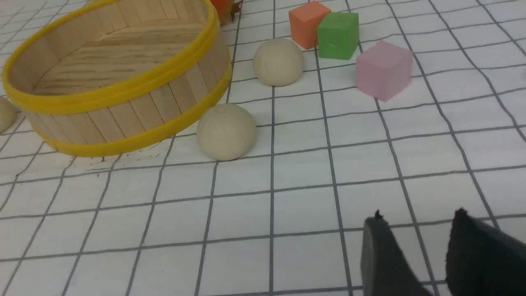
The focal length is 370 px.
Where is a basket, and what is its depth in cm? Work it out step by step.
Position in the image: (123, 107)
Edge pixels: (19, 107), (224, 39)
Apparent span = √((224 - 19)² + (107 - 39)²) = 216 px
Physical span ≈ 20.0 cm
Distance from the camera = focal length × physical span / apparent span = 370 × 20.0 / 216 = 34.3 cm
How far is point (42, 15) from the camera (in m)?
0.66
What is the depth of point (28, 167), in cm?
38.4
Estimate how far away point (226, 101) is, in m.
0.38
